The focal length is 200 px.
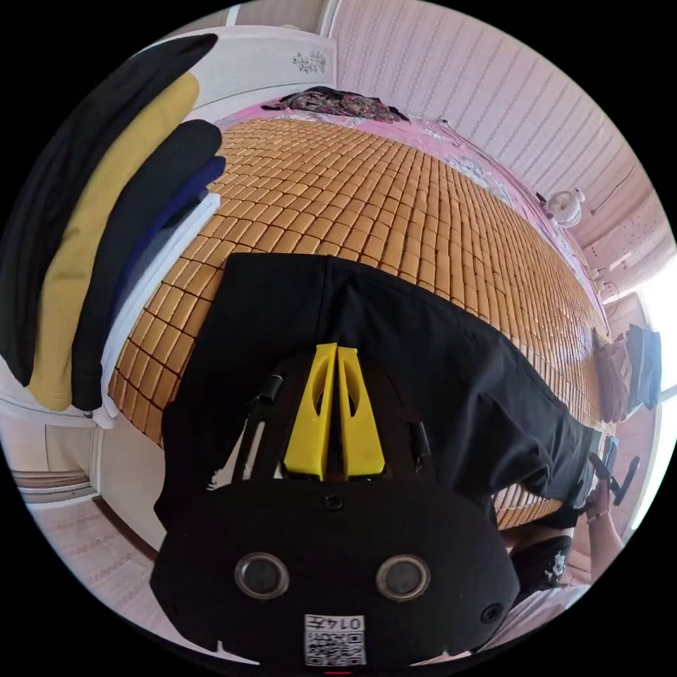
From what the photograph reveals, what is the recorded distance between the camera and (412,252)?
26.1 cm

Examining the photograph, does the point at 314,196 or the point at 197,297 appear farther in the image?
the point at 314,196

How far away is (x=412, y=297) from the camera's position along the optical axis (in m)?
0.22

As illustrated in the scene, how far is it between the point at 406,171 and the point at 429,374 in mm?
471

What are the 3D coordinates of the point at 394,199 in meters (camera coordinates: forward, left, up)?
(0.300, -0.100, 0.268)

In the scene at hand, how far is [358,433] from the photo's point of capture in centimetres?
7.1

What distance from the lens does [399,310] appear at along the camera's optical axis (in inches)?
8.36

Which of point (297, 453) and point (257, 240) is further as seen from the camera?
point (257, 240)

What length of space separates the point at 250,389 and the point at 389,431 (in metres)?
0.14

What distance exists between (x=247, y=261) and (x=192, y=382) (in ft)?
0.47

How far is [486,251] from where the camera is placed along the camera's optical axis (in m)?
0.31

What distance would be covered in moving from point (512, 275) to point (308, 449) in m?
0.49

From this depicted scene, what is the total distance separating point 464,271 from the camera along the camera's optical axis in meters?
0.27

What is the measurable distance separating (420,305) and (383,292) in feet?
0.15

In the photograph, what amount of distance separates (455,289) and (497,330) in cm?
8.5

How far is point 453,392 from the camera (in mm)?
189

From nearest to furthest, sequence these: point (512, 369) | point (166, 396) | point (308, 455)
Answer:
point (308, 455) → point (166, 396) → point (512, 369)

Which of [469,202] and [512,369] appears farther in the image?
[469,202]

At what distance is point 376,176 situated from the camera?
316mm

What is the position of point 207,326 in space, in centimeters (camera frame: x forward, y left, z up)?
(17.7, 13.7, 1.9)

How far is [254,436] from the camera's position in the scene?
0.220 ft

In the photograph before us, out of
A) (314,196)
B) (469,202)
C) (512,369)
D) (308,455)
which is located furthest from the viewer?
(469,202)

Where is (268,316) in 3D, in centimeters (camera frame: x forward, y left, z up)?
(18.5, 7.0, 2.7)
